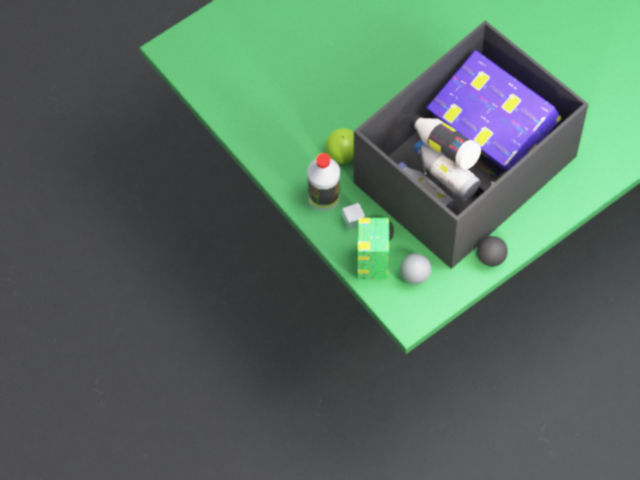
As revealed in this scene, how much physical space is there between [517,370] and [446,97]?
2.831 feet

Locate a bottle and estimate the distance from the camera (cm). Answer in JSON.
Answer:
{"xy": [323, 183], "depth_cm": 379.2}

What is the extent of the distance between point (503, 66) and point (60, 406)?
4.541 feet

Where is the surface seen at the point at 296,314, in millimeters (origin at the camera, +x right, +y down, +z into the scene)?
(-59, 187, 4486)

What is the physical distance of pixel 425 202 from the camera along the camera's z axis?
3.693 meters

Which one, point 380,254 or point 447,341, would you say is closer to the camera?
point 380,254

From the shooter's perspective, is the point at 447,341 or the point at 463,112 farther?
the point at 447,341

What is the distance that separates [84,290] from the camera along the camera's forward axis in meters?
4.525

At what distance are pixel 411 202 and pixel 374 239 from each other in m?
0.117

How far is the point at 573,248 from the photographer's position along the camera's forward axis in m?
4.564

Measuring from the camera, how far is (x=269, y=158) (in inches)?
155.88

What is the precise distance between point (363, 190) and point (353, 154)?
0.082 m

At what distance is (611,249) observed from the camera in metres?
4.561

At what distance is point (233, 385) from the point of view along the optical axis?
439.8cm

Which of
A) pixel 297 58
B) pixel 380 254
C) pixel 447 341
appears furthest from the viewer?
pixel 447 341

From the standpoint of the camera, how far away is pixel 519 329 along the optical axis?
445.9 centimetres

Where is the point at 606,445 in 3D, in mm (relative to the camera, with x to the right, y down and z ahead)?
(693, 497, 4313)

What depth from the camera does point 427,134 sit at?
374.9 cm
